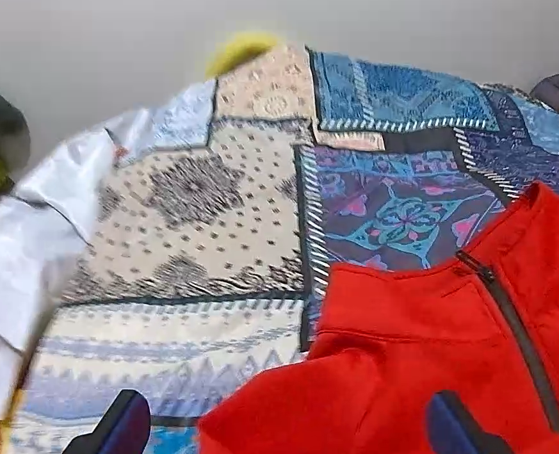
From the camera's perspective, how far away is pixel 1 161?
4.032 ft

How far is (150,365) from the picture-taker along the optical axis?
276 millimetres

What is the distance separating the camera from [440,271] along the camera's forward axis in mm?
276

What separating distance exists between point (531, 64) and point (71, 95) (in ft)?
5.521

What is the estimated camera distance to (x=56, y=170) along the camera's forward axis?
1.701 feet

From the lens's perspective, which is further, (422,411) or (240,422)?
(240,422)

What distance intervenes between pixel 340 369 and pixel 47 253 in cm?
34.2

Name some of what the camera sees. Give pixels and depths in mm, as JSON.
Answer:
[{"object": "red zip-neck pullover", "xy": [415, 422], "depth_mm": 197}, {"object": "white garment", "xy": [11, 255], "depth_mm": 371}, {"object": "patchwork bedspread", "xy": [210, 210], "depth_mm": 390}]

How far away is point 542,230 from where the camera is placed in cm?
23.0

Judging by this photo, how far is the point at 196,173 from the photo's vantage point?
424mm

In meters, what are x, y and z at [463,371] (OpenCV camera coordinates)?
(0.110, 0.083, 0.204)

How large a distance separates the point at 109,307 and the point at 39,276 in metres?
0.116

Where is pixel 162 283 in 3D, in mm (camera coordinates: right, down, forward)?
(-103, 47, 332)

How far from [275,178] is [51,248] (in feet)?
0.863

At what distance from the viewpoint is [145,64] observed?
1.177 m

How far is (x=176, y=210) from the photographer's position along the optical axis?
1.283 ft

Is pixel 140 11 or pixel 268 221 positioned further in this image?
pixel 140 11

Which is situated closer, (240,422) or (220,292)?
(240,422)
